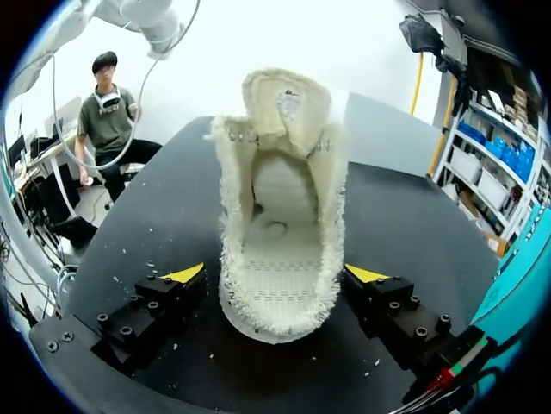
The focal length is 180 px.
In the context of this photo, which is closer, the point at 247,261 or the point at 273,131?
the point at 247,261

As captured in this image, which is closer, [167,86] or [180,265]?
[180,265]

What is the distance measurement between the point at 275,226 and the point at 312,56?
63.85 inches

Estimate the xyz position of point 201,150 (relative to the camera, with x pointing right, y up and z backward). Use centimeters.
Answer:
(-14.2, 10.4, -31.8)

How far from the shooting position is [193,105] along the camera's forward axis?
1299 mm

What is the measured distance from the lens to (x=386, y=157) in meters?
0.340

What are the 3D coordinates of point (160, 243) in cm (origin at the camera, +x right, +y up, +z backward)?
(-10.7, -3.6, -14.2)

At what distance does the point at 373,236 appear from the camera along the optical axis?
0.181m

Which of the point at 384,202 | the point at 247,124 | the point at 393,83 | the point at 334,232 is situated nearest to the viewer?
the point at 334,232

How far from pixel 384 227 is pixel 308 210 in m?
0.103

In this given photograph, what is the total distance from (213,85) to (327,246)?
5.277 feet

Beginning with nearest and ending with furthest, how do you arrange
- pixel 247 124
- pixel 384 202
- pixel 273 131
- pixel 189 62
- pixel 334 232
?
pixel 334 232 < pixel 247 124 < pixel 273 131 < pixel 384 202 < pixel 189 62

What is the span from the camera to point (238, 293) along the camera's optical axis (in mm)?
75

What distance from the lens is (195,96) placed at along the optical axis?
49.11 inches

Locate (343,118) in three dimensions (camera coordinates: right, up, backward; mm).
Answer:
(126, 161, -297)

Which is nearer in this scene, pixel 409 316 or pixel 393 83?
pixel 409 316

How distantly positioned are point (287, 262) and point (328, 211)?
5.2cm

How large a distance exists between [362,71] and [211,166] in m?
1.768

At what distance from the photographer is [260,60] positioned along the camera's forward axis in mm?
1135

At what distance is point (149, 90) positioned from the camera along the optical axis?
1.097 metres

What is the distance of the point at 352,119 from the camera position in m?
0.295

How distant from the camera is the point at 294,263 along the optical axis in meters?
0.133

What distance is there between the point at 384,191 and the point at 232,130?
0.260 metres
